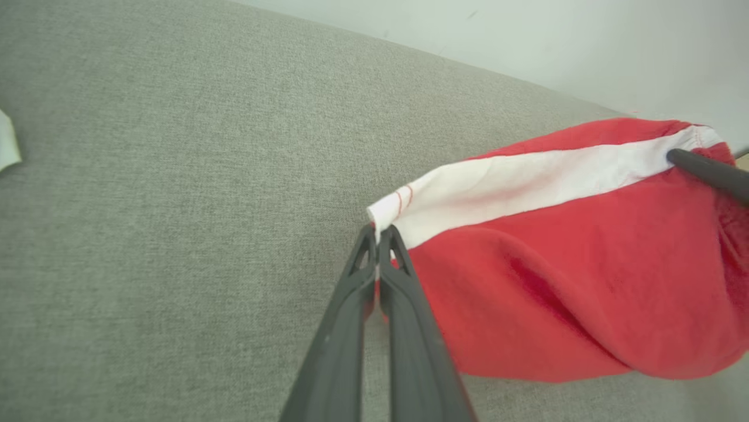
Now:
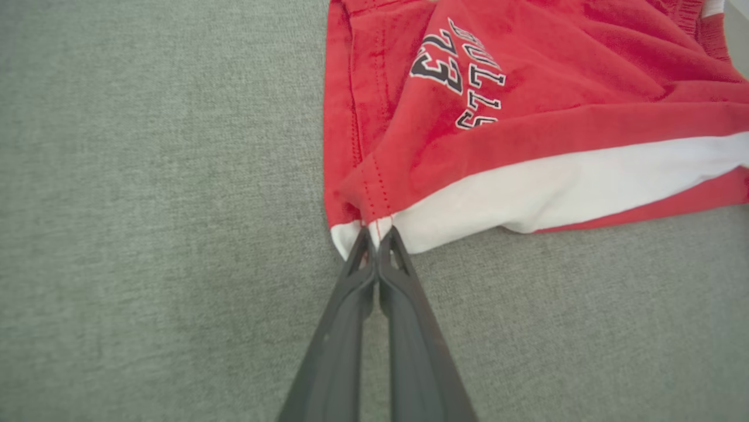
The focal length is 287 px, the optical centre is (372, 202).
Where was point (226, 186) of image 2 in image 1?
[292, 376]
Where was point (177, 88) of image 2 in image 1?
[253, 264]
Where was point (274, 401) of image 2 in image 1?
out of view
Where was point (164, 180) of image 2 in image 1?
[237, 369]
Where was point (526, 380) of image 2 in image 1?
out of view
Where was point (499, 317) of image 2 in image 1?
out of view
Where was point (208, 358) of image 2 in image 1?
out of view
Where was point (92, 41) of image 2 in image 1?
[172, 198]
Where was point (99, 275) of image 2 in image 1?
out of view
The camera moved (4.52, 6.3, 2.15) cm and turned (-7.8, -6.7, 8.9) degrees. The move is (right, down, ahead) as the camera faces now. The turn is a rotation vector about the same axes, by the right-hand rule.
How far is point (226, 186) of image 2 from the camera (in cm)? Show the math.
Match in image 1: (292, 376)
Lens distortion: small
Without the rotation = (292, 376) rotated by (7.8, 6.7, -8.9) degrees = (354, 330)
Parallax in y = 330 − 186 = 144 px
Pixels from centre = 330 − 202 = 128 px
Depth = (focal length × move down − pixels from centre × move ahead) / parallax = (287 × 6.3 − 128 × 2.15) / 144 = (1808.1 − 275.2) / 144 = 1532.9 / 144 = 10.6 cm
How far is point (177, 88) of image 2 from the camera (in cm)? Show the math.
Match in image 1: (253, 264)
Lens distortion: small
Without the rotation = (253, 264) rotated by (7.8, 6.7, -8.9) degrees = (300, 237)
Parallax in y = 237 − 88 = 149 px
Pixels from centre = 237 − 202 = 35 px
Depth = (focal length × move down − pixels from centre × move ahead) / parallax = (287 × 6.3 − 35 × 2.15) / 149 = (1808.1 − 75.25) / 149 = 1732.85 / 149 = 11.6 cm
